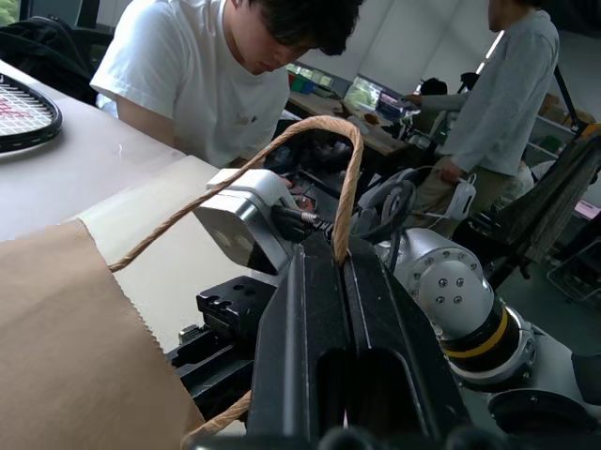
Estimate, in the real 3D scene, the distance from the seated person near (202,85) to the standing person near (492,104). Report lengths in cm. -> About 94 centimetres apart.
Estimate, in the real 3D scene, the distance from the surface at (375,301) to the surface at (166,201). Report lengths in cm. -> About 44 centimetres apart.
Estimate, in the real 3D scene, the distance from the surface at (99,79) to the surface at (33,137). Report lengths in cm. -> About 25 centimetres apart.
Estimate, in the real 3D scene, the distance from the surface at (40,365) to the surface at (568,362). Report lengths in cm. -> About 32 centimetres apart.
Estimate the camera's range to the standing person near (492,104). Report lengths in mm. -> I'd say 1178 millimetres.
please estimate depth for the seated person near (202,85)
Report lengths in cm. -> It's 71 centimetres away.
